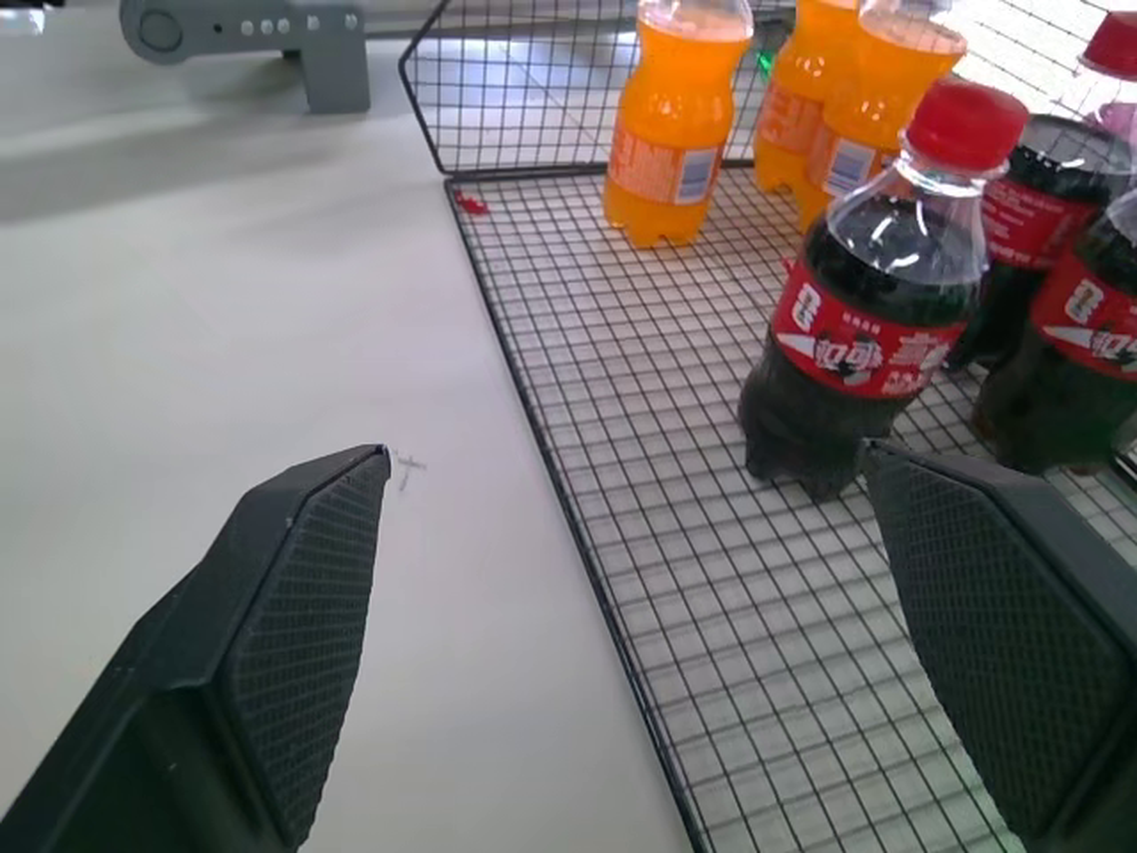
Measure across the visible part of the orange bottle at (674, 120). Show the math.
Physical size ≈ 5.9 cm
Edges: (618, 109), (729, 131)
Apparent size = √((729 − 618)² + (131 − 109)²) = 113 px
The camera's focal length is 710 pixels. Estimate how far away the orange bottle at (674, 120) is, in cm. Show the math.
Distance = focal length × physical size / apparent size = 710 × 5.9 / 113 = 37.1 cm
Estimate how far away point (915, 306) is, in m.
0.23
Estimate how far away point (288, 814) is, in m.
0.07
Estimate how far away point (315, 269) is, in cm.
36.2
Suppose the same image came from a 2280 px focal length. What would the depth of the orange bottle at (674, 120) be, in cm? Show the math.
Distance = focal length × physical size / apparent size = 2280 × 5.9 / 113 = 119.0 cm
